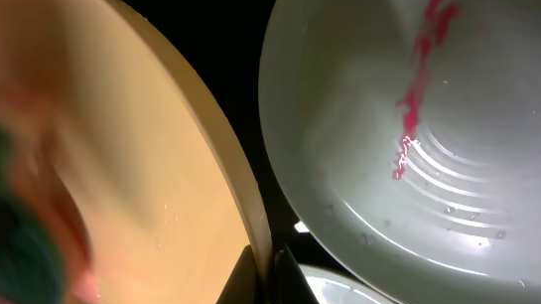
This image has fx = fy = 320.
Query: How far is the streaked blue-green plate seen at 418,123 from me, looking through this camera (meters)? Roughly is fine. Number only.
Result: 0.15
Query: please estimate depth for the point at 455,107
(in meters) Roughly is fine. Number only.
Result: 0.14
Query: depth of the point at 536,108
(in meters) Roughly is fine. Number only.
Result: 0.13
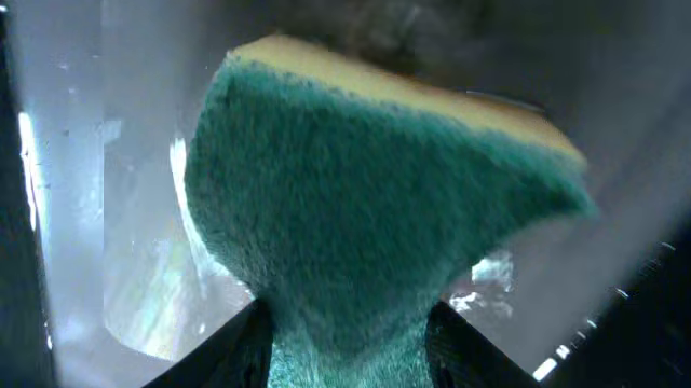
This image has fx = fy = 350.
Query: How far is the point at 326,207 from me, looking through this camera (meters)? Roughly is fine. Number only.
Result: 0.07
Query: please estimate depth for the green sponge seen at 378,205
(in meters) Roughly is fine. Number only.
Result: 0.07
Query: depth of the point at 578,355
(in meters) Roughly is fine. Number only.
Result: 0.12
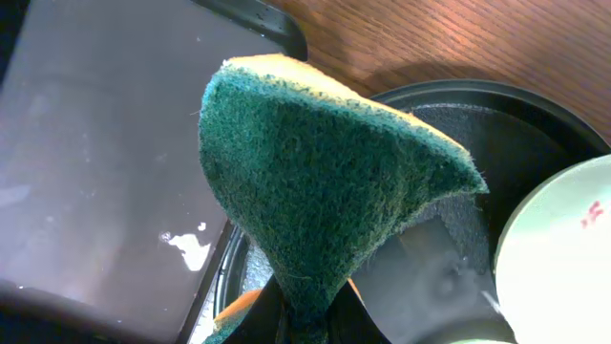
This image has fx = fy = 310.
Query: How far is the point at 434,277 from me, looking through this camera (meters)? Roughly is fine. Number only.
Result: 0.26
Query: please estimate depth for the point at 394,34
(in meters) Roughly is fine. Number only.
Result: 0.23
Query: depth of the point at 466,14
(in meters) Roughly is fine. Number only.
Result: 0.23
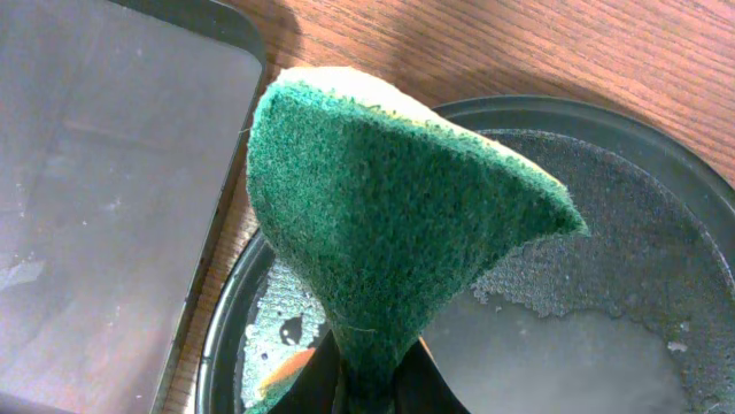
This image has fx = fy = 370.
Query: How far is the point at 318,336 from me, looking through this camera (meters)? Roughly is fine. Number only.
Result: 0.22
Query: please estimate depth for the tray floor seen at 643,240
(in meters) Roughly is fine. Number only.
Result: 0.23
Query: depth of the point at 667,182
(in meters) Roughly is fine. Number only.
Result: 0.23
